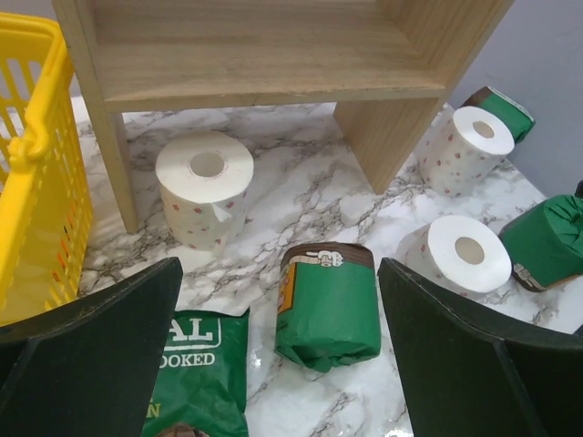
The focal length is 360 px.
Question: Is the roll at 472,143 too big across to fit between gripper fingers set to 42mm? Answer yes or no.
Answer: Yes

Question: the spot where the dark green package at 199,398 is: what camera-relative move (left/right, up/down, forward/back) gets the roll at 472,143 there?
Answer: Left 367mm, down 294mm and back 200mm

